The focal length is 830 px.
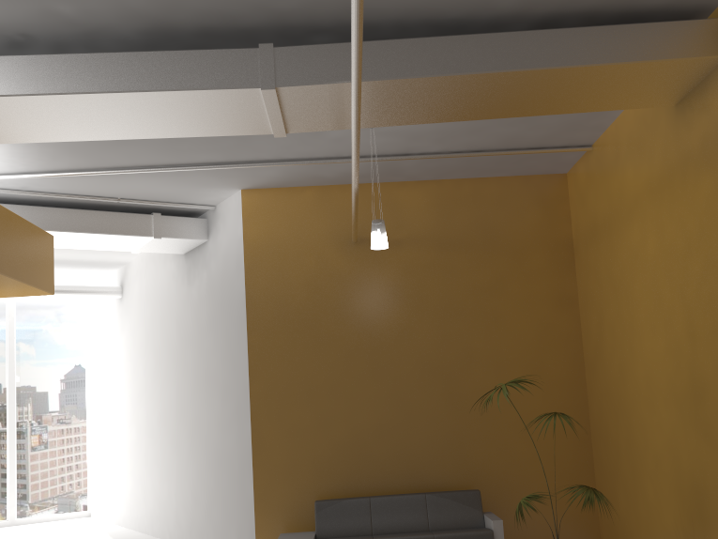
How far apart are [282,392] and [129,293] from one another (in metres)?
5.50

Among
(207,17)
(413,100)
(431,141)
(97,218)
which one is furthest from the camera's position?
(97,218)

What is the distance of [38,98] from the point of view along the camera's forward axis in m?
5.92

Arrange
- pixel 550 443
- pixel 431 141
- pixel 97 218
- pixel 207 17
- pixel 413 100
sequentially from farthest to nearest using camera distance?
pixel 97 218
pixel 550 443
pixel 431 141
pixel 413 100
pixel 207 17

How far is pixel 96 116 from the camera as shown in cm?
632

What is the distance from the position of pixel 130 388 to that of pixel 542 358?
745cm

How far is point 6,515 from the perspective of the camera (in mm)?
15599

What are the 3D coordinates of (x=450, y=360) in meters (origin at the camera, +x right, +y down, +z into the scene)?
(1.10, 1.09, 9.94)

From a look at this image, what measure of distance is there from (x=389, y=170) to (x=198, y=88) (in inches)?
165

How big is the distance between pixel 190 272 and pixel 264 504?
3656 mm

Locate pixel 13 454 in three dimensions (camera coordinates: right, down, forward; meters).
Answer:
(-6.52, 3.49, 15.83)

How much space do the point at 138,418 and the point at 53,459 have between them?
3.59m

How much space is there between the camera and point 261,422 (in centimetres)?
980

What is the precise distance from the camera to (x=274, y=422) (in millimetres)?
9802

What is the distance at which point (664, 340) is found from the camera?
24.3 ft

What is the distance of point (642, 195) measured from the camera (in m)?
7.78

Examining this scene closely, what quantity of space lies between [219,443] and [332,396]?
182 cm

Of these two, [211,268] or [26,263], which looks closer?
[26,263]

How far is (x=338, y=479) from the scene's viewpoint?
9697 millimetres

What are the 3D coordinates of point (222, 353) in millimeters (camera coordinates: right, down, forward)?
(-1729, 1071, 10619)

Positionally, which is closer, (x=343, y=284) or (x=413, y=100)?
(x=413, y=100)

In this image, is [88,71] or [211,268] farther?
[211,268]

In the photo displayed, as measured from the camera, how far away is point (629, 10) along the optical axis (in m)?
6.09
